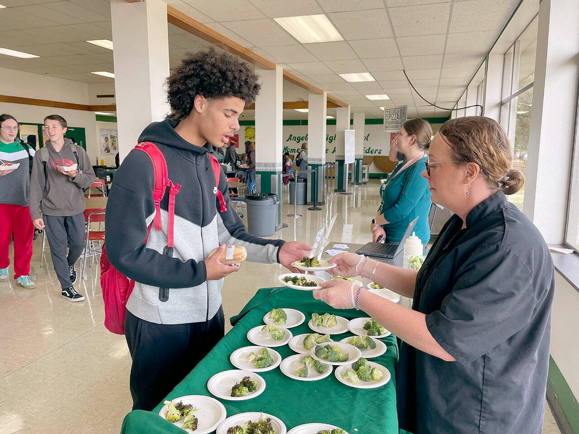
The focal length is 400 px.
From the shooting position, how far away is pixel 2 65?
29.8 feet

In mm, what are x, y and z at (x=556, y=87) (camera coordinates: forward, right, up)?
(3004, 2025, 979)

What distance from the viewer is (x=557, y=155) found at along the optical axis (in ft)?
10.1

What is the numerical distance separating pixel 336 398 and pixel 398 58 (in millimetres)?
6884

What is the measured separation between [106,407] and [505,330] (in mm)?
2323

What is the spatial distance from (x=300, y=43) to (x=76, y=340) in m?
4.94

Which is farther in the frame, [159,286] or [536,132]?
[536,132]

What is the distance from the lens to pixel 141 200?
1.27 metres

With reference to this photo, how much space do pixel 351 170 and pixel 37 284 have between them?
48.1 ft

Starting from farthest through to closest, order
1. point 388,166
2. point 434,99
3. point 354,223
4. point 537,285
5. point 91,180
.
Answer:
point 388,166 → point 434,99 → point 354,223 → point 91,180 → point 537,285

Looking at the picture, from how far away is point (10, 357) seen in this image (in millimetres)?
2943

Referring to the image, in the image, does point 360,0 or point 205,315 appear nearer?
point 205,315

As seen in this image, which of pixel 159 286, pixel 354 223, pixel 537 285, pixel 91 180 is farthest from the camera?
pixel 354 223

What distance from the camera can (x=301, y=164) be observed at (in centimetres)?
1250

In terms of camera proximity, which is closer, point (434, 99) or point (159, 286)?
point (159, 286)

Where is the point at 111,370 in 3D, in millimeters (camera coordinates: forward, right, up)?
(2799, -1254, -1082)

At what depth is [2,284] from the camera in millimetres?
4441

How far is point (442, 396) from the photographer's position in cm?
116

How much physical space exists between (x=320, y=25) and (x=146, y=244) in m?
4.77

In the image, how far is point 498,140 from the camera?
1119 mm

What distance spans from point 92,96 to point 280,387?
13.0 m

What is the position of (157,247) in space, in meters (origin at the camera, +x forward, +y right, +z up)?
(1.38, -0.46, -0.11)

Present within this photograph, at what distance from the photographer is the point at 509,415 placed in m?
1.09
